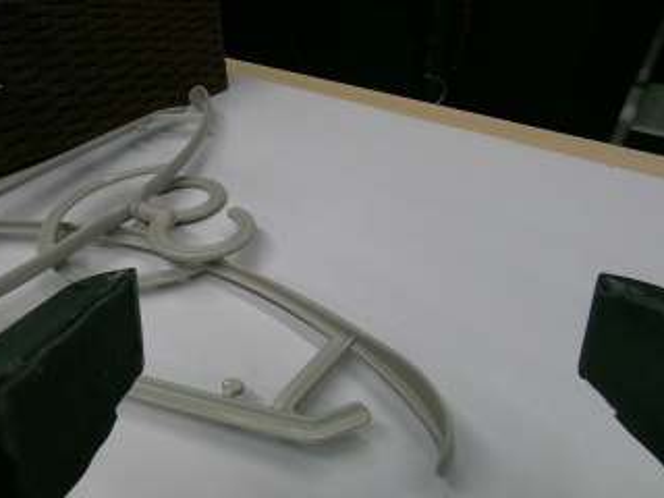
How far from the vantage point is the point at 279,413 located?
7.30 inches

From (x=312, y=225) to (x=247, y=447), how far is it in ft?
0.53

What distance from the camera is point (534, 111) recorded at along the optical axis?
59.76 inches

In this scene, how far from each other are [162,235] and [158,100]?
24.7 cm

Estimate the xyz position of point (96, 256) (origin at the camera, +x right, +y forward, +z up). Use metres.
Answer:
(-0.153, 0.287, -0.005)

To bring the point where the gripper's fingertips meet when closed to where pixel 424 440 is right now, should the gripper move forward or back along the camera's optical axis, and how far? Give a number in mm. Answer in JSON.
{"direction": "forward", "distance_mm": 76}

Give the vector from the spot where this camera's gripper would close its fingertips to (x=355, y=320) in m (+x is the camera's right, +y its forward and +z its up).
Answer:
(0.008, 0.130, -0.032)

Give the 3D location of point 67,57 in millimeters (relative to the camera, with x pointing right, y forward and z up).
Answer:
(-225, 371, 163)

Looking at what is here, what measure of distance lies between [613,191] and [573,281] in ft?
0.39

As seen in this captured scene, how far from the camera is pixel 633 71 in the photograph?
1368 mm

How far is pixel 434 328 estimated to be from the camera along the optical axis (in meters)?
0.24

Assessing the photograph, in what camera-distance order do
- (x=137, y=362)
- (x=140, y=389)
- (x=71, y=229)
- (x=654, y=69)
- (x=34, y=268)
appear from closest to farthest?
(x=137, y=362)
(x=140, y=389)
(x=34, y=268)
(x=71, y=229)
(x=654, y=69)

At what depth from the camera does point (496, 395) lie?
0.676 ft

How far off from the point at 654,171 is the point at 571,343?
0.26 meters

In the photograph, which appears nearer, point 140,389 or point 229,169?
point 140,389

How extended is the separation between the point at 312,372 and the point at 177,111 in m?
0.36

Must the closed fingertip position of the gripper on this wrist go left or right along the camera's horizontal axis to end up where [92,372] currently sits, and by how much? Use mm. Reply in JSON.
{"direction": "left", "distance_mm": 43}

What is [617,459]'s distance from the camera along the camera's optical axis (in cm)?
18.3

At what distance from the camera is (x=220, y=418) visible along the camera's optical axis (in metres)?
0.19

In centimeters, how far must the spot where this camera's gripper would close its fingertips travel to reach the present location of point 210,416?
11.6

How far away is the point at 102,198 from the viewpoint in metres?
0.34

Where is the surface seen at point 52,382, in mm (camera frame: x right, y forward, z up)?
(-39, 61, -19)

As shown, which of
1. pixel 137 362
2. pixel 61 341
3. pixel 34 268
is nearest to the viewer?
pixel 61 341

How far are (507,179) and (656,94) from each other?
140.0 cm

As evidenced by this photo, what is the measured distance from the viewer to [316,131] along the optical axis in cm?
43.2

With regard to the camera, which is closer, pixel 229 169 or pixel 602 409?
pixel 602 409

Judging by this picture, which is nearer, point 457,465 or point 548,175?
point 457,465
